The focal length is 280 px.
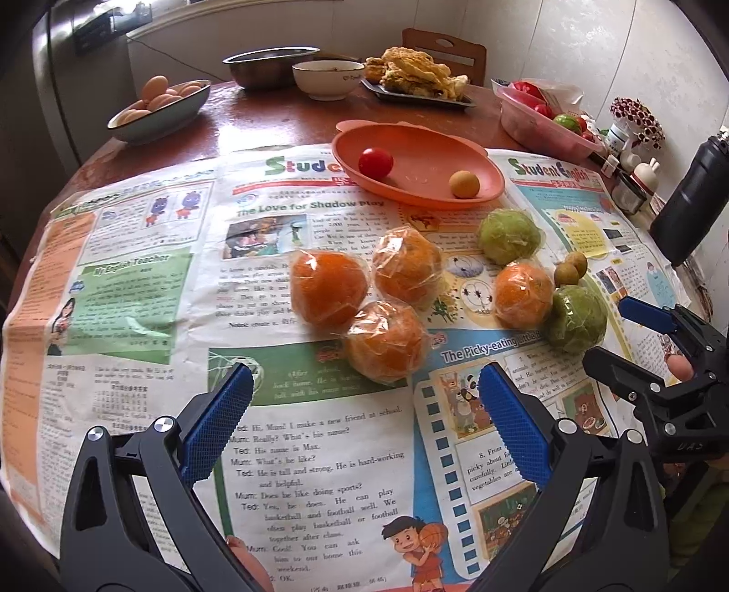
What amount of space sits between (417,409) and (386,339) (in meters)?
0.04

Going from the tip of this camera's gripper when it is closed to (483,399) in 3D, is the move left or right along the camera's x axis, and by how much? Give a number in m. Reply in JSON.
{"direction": "right", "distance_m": 0.049}

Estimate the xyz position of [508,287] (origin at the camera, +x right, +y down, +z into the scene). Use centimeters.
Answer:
(8.3, -0.2, 14.8)

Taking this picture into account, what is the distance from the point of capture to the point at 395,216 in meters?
0.21

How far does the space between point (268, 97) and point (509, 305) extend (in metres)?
0.48

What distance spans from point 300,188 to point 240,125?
0.641ft

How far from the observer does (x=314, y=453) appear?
114 millimetres

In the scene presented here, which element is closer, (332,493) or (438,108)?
(332,493)

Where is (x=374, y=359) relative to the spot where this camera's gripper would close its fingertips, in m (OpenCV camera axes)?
(0.005, -0.005, -0.012)

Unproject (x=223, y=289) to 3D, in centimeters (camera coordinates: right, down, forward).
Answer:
(-8.6, -0.1, 15.7)

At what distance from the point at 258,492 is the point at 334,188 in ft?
0.71

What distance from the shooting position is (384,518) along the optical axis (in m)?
0.10

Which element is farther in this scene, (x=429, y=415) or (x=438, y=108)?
(x=438, y=108)

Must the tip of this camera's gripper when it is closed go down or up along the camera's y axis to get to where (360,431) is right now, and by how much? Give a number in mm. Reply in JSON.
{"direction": "down", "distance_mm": 32}

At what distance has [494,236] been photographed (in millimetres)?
174

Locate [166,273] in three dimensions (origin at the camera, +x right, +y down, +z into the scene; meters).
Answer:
(-0.136, -0.012, 0.159)

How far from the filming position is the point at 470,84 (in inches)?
37.71

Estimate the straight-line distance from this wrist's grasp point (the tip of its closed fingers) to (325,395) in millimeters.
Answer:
25

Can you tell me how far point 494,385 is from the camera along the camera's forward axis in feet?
0.30

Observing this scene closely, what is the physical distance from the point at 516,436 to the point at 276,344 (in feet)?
0.40

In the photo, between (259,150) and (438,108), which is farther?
(438,108)

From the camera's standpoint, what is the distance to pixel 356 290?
13.3 cm

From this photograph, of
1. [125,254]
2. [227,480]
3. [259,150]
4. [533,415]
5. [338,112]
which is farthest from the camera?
[338,112]

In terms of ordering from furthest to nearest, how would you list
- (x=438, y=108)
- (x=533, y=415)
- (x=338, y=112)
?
(x=438, y=108) → (x=338, y=112) → (x=533, y=415)

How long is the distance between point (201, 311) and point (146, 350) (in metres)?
0.04

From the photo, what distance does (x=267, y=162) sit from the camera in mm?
233

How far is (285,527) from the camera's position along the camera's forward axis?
0.09 metres
